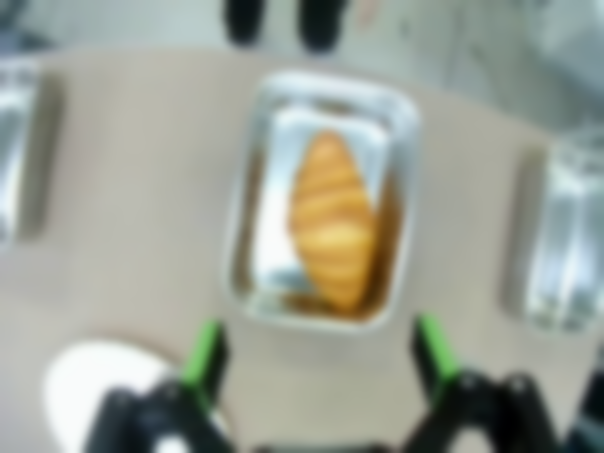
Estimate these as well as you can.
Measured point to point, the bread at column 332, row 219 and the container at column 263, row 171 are 3.2 inches apart.
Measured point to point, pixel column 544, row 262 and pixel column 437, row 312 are 5.7 inches apart.
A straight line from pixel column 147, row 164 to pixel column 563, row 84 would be 73.9 inches long.
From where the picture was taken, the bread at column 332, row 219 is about 9.7 inches away.
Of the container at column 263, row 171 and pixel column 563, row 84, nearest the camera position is the container at column 263, row 171.
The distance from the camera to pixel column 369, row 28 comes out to 46.1 inches.
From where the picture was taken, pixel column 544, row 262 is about 12.3 inches away.
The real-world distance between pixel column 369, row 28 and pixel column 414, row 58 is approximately 8.6 inches.
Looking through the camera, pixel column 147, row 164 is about 11.2 inches away.
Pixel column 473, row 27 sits 46.9 inches from the camera.
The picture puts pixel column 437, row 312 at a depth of 12.1 inches.
